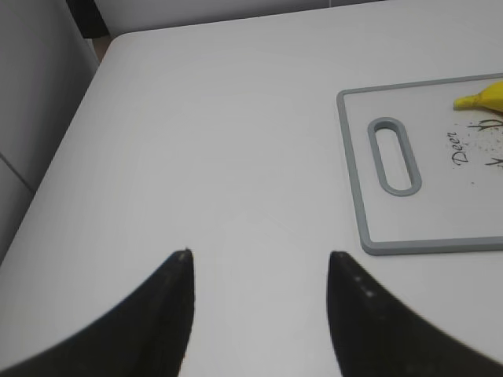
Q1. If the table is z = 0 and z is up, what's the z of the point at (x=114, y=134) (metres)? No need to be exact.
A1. 0.00 m

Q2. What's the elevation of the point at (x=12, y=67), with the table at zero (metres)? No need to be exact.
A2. 0.09 m

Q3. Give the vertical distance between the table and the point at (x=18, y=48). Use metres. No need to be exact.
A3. 0.10 m

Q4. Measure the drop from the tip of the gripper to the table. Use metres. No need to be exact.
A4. 0.22 m

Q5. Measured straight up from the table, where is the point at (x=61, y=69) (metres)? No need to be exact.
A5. 0.02 m

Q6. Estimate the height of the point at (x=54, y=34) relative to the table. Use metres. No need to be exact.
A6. 0.06 m

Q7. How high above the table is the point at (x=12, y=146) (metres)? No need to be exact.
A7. 0.04 m

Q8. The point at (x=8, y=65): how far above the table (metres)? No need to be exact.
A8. 0.10 m

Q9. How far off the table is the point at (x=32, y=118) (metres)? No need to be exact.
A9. 0.03 m

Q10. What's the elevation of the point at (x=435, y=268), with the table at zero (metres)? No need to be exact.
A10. 0.00 m

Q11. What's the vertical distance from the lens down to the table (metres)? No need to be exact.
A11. 0.33 m

